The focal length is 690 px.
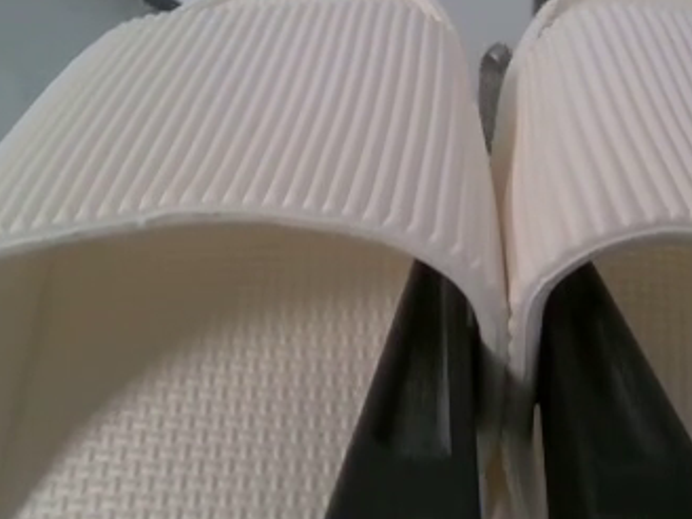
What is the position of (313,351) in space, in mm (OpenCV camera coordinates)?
(-9, 26, 198)

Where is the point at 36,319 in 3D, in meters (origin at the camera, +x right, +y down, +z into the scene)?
(-0.084, 0.017, 0.201)

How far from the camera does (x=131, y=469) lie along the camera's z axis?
18.4 centimetres

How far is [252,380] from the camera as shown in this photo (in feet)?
0.642

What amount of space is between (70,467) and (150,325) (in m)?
0.042

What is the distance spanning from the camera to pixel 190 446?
0.184 meters

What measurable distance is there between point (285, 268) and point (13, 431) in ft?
0.278

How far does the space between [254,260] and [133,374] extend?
46 millimetres

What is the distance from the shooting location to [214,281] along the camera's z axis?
0.207 metres

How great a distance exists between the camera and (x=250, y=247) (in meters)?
0.207

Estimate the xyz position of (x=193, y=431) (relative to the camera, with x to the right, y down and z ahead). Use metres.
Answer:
(-0.040, 0.046, 0.188)

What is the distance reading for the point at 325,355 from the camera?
19.7 cm

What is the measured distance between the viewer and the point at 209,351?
202 mm

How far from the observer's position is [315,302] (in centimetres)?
20.4

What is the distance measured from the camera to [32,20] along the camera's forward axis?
1826 mm

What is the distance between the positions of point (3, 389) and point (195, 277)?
5.7cm
